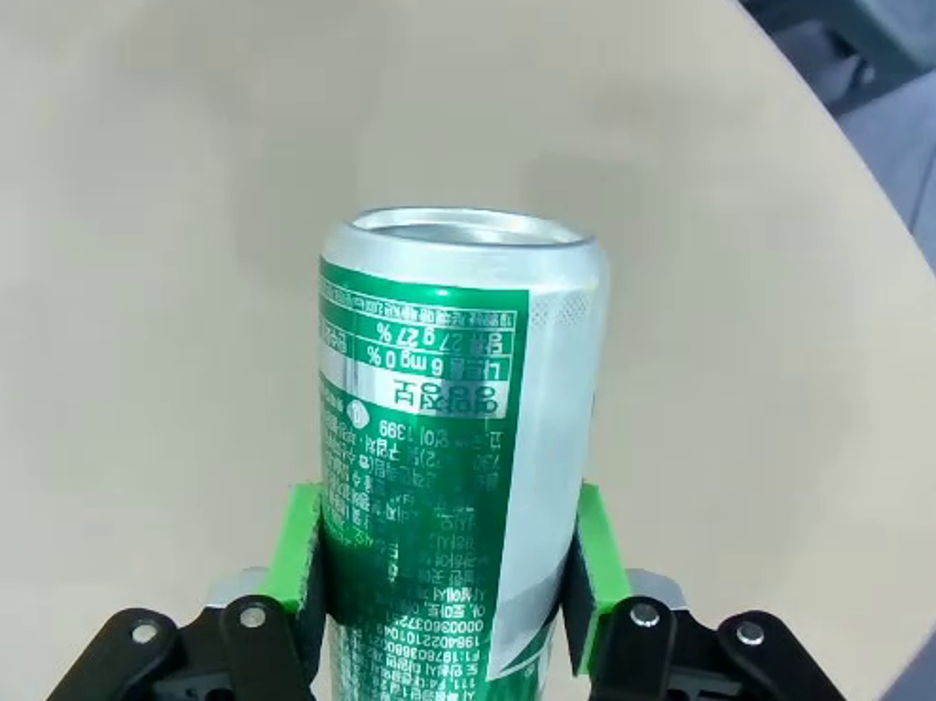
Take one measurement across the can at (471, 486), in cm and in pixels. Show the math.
Actual size: about 4.4 cm
Endpoints: (324, 486), (578, 486)
Size in the image = 578 - 324 = 254 px
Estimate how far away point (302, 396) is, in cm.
29.9
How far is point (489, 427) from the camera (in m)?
0.104
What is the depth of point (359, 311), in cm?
10.5
